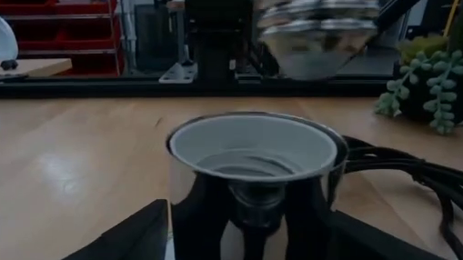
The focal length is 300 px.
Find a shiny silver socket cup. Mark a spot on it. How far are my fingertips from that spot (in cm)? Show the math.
Where the fingertips would meet: at (234, 212), depth ≈ 11.0 cm
Shiny silver socket cup: at (257, 165), depth ≈ 8.9 cm
Forward = object depth - fingertip depth = 8.9 - 11.0 = -2.1 cm
Right of the fingertips ≈ 0.5 cm
Down from the fingertips ≈ -1.8 cm
Distance = √(forward² + right² + down²) = √((-2.1)² + 0.5² + (-1.8)²) = 2.8 cm
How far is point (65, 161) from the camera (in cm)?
24.0
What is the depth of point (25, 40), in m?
2.739
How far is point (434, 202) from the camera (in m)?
0.176
